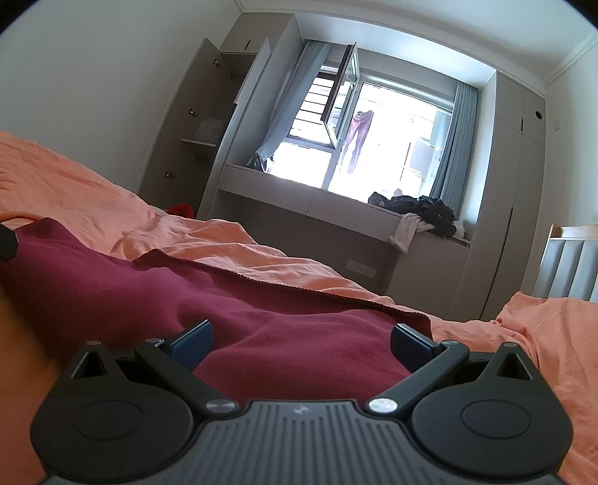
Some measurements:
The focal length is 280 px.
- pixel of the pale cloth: [405, 230]
